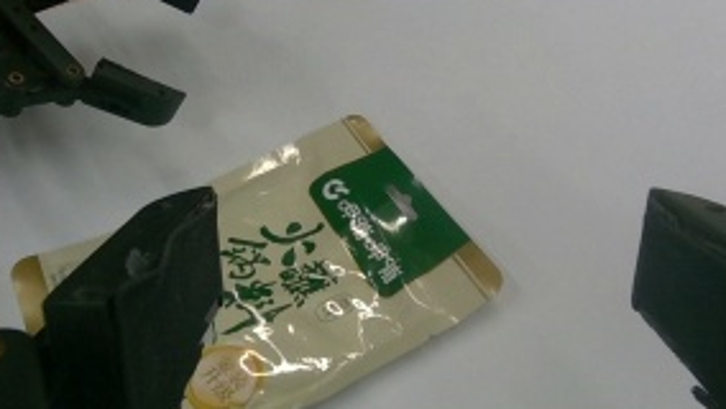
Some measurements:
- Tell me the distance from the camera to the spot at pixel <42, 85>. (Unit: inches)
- Roughly 9 inches
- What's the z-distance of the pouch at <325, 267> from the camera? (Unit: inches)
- Roughly 10 inches
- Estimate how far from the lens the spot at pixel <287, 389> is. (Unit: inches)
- Roughly 9 inches
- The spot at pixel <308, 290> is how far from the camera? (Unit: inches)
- Roughly 10 inches
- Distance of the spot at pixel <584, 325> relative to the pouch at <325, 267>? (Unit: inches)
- Roughly 5 inches
